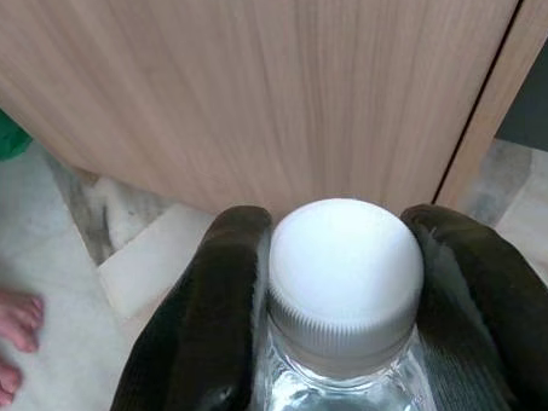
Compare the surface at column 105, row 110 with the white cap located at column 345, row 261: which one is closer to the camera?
The white cap located at column 345, row 261.
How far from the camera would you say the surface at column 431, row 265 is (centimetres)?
8.1 cm.
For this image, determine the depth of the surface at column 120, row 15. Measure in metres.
0.343 m.
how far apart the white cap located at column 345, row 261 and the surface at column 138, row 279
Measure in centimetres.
77.3 cm.
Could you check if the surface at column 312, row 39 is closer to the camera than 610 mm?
Yep.
